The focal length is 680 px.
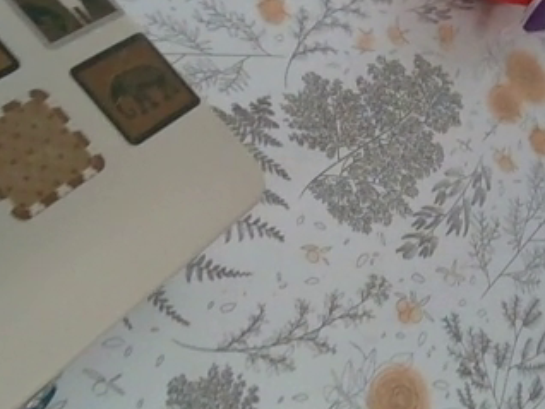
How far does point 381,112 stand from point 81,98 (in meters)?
0.23

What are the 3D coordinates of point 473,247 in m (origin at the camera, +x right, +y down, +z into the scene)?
(0.130, 0.028, 0.427)

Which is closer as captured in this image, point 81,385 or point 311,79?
point 81,385

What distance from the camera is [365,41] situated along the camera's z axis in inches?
17.81

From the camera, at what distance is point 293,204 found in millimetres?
386

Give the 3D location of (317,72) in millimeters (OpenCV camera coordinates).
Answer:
(29, -84, 426)

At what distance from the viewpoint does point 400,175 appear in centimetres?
42.4

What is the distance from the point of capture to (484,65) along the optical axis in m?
0.49

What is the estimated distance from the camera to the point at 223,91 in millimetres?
393

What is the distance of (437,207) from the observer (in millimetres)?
426

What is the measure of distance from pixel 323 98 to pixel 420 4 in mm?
131

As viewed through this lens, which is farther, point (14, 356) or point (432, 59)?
point (432, 59)

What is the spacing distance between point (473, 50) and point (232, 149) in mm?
285

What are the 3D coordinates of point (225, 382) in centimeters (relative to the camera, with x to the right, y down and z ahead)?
(-2.3, 8.8, 33.5)

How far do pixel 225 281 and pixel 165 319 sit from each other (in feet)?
0.12

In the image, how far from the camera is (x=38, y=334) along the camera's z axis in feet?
0.75

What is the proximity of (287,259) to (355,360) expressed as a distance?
0.218ft

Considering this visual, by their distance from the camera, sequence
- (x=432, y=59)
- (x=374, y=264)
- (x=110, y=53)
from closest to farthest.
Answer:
(x=110, y=53) < (x=374, y=264) < (x=432, y=59)

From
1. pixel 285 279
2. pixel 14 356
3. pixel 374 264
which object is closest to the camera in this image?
pixel 14 356

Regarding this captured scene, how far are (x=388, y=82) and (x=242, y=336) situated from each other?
0.663 feet

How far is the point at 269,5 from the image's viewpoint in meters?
0.43

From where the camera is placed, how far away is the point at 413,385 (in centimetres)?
37.5

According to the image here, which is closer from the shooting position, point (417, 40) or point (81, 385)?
point (81, 385)
